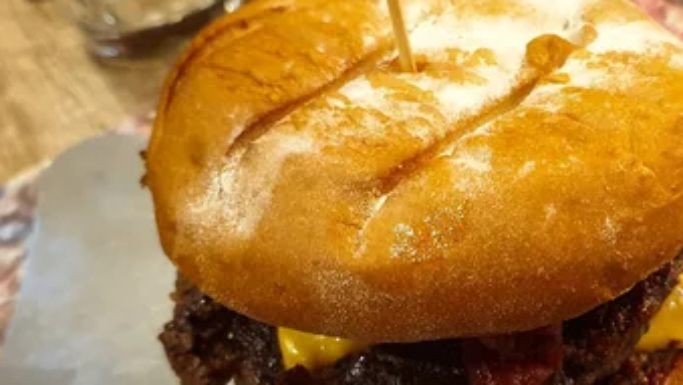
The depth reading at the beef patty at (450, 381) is 10.8 inches.
